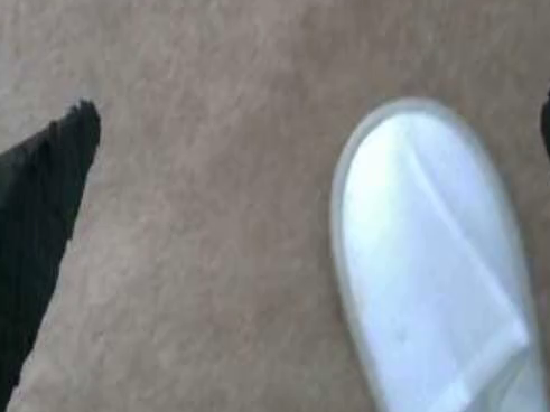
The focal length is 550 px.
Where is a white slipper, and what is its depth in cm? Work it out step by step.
Position in the image: (429, 253)
Endpoints: (345, 312), (527, 278)
Span in the image = √((527 - 345)² + (312 - 278)²) = 185 px
Physical span ≈ 11.2 cm
Depth = focal length × physical span / span in the image = 550 × 11.2 / 185 = 33.3 cm
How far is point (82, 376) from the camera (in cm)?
37.0
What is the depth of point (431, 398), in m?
0.320
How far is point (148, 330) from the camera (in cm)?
37.1
